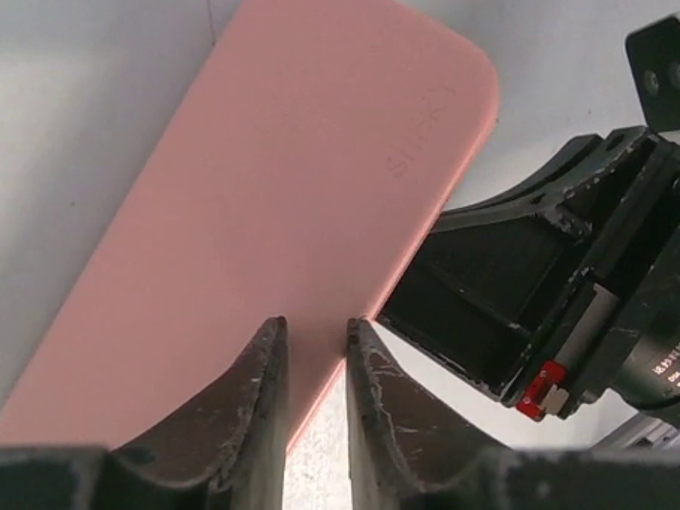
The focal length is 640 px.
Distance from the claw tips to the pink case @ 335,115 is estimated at 52mm.
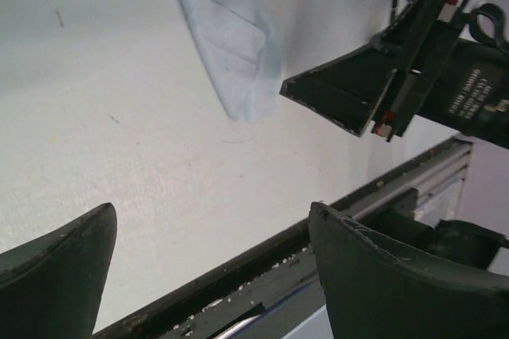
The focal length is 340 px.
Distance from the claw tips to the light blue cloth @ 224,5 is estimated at 185mm.
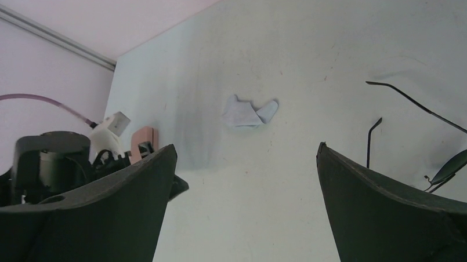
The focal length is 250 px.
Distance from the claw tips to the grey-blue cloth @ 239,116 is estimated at 329mm.
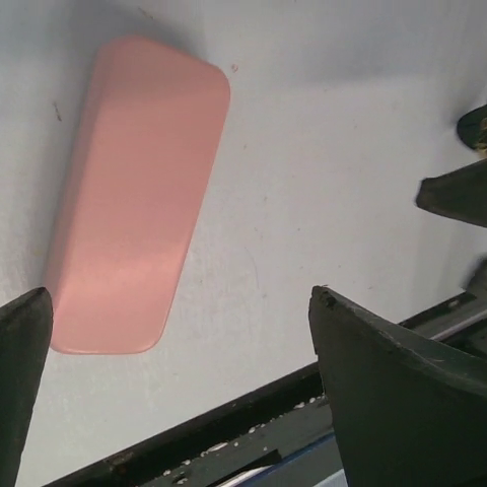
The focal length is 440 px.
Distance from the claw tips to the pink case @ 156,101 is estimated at 103mm.
